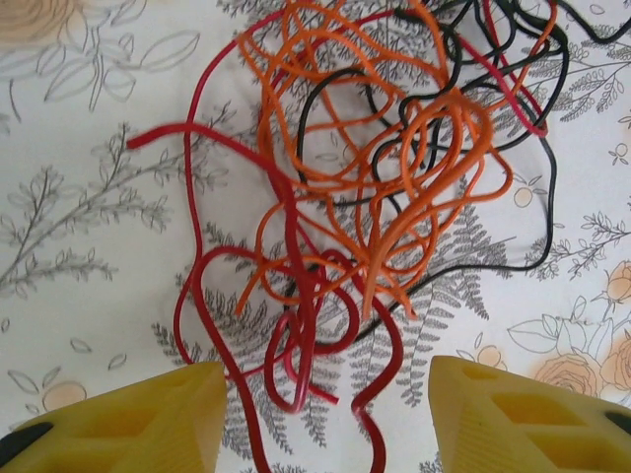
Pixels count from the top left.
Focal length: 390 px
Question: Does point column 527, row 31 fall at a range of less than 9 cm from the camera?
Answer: No

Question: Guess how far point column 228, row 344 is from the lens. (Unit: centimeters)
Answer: 13.3 cm from the camera.

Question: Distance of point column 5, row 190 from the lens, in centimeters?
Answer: Roughly 11.4 cm.

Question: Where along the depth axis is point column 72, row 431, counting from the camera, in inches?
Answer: Looks like 2.5 in.

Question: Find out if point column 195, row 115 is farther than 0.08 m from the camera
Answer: Yes

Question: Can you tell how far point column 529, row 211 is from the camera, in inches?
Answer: It's about 6.1 in away.

